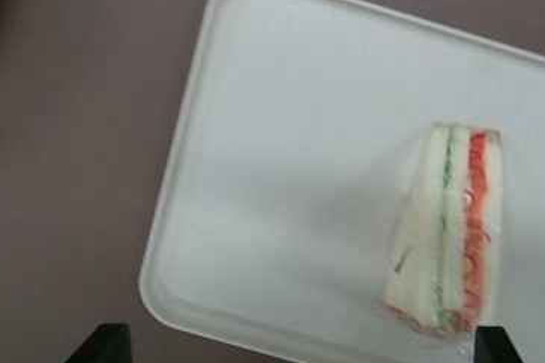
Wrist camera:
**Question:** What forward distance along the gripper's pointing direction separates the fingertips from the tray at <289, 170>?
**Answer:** 25.7 cm

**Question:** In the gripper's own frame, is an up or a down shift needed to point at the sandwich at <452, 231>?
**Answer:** Down

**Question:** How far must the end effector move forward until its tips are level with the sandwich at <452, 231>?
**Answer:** 20.2 cm

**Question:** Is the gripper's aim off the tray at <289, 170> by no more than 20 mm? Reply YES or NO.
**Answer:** NO

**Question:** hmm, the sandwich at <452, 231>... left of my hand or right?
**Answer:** Right

